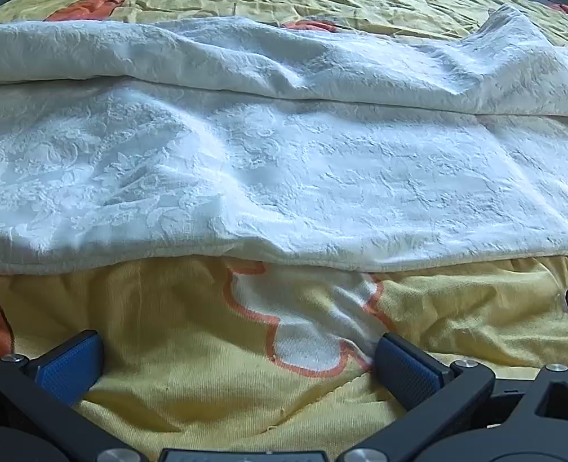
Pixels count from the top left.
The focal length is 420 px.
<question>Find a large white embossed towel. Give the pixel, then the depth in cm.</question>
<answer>(249, 165), 21.0 centimetres</answer>
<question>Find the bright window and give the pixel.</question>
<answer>No bright window in view, so I can't say.</answer>
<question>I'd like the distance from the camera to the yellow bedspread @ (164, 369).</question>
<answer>13.0 centimetres</answer>
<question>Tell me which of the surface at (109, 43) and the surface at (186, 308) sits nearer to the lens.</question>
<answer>the surface at (186, 308)</answer>
